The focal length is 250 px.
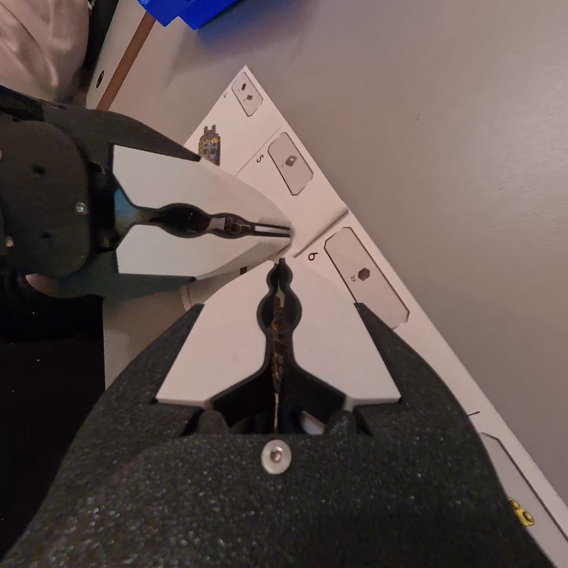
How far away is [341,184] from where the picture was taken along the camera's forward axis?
0.14 meters

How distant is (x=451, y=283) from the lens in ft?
0.33

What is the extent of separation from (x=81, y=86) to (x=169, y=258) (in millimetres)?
702

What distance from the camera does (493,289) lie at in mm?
94

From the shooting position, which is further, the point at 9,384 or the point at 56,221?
the point at 9,384

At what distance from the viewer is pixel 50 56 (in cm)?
46.9

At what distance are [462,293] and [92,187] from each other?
0.17 m

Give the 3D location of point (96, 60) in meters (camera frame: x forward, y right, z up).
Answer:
(0.534, -0.404, 0.480)

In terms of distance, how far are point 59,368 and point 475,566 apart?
0.34 metres

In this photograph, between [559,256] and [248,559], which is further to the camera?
[559,256]

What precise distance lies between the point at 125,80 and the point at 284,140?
1.440 feet

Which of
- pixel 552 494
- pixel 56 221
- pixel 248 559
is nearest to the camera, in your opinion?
pixel 248 559

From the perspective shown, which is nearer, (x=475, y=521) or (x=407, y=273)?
(x=475, y=521)

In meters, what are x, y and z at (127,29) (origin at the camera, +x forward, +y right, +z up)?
(0.423, -0.265, 0.432)

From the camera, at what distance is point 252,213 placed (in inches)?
5.16

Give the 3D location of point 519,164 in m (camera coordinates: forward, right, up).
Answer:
(0.096, 0.088, 0.045)

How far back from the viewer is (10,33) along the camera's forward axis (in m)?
0.43

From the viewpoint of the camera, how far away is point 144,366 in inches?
2.83

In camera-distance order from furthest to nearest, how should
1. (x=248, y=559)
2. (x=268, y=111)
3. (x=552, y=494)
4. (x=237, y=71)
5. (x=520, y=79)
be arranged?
(x=237, y=71), (x=268, y=111), (x=520, y=79), (x=552, y=494), (x=248, y=559)

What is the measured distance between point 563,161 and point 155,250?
172 mm

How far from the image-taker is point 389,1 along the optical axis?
0.14 m

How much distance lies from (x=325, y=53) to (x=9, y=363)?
0.37m

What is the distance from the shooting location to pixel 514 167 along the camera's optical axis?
96mm
